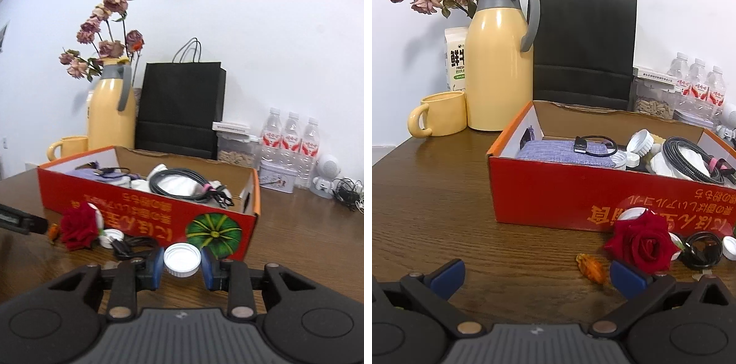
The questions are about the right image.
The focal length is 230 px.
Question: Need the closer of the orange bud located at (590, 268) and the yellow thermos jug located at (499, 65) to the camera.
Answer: the orange bud

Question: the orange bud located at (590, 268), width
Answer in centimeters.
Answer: ~1.6 centimeters

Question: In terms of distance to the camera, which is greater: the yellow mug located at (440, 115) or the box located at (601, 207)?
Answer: the yellow mug

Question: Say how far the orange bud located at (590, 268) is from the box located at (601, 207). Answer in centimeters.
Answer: ~5.4 centimeters

